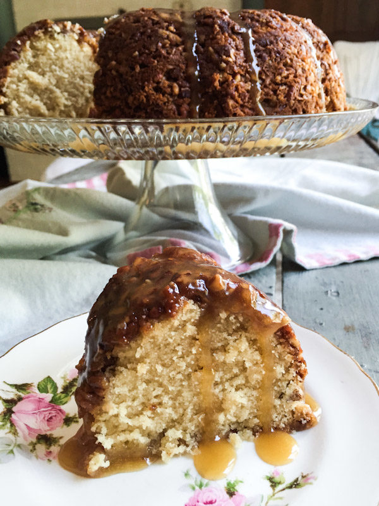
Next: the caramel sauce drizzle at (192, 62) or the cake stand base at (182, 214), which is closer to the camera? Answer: Should be the caramel sauce drizzle.
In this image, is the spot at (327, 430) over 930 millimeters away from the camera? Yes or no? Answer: no
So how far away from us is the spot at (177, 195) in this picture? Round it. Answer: Looks like 66 centimeters.
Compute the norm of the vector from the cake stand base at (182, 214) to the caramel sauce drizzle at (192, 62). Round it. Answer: The distance is about 16 centimeters.
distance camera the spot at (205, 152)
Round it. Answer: 53 centimeters from the camera.
